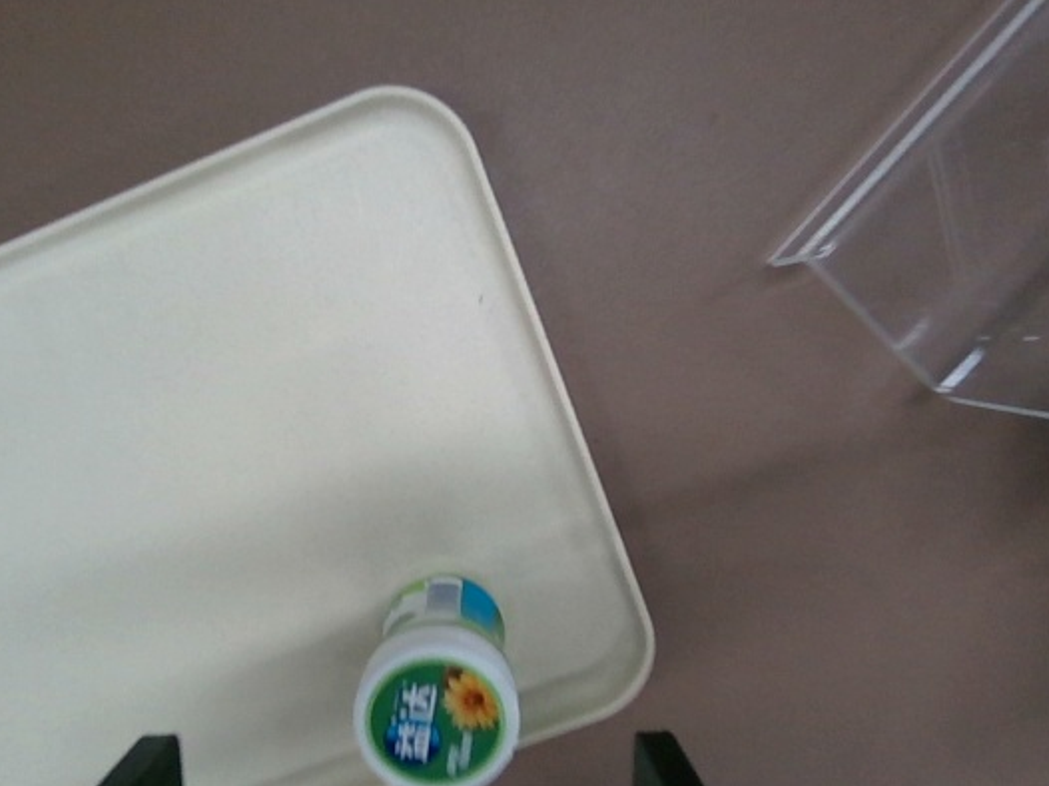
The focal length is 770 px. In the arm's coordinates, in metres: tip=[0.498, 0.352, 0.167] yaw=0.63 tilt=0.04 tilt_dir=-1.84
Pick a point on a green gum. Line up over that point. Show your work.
Green gum: at (435, 711)
Where the gripper would land: (456, 538)
Offset right in the picture ≈ -0.004 m
Offset up in the picture ≈ -0.040 m
Picture right, in the arm's axes = (cos(yaw), sin(yaw)) = (cos(0.63), sin(0.63)) = (0.808, 0.589)
Picture up, in the arm's axes = (-sin(yaw), cos(yaw)) = (-0.589, 0.808)
Move = offset right × picture right + offset up × picture up = -0.004 × (0.808, 0.589) + (-0.040) × (-0.589, 0.808) = (0.020, -0.035) m
New position = tip + move = (0.498, 0.352) + (0.020, -0.035) = (0.518, 0.317) m
Length of the move = √(0.020² + (-0.035)²) = 0.040 m
Lined up to begin with (within 0.02 m)? 0.040 ≥ 0.02, so no
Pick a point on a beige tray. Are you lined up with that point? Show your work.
Beige tray: at (176, 435)
Where the gripper would land: (456, 538)
Offset right in the picture ≈ -0.115 m
Offset up in the picture ≈ 0.046 m
Picture right, in the arm's axes = (cos(yaw), sin(yaw)) = (cos(0.63), sin(0.63)) = (0.808, 0.589)
Picture up, in the arm's axes = (-sin(yaw), cos(yaw)) = (-0.589, 0.808)
Move = offset right × picture right + offset up × picture up = -0.115 × (0.808, 0.589) + 0.046 × (-0.589, 0.808) = (-0.120, -0.031) m
New position = tip + move = (0.498, 0.352) + (-0.120, -0.031) = (0.378, 0.321) m
Length of the move = √((-0.120)² + (-0.031)²) = 0.124 m
Lined up (within 0.02 m)? 0.124 ≥ 0.02, so no
